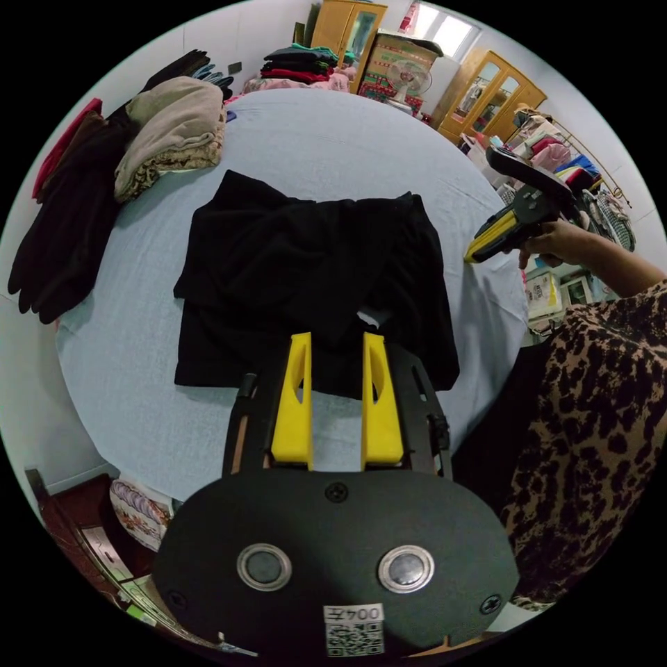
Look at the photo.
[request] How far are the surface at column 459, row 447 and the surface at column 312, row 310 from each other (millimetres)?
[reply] 314 millimetres.
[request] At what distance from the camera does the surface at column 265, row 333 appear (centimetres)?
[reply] 21.3 centimetres.
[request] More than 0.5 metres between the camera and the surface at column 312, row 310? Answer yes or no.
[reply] No.
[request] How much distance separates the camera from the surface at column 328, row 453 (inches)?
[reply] 8.9 inches.
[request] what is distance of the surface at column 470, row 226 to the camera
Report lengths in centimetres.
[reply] 34.9 centimetres.
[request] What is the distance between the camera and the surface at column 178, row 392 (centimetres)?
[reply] 20.3 centimetres.
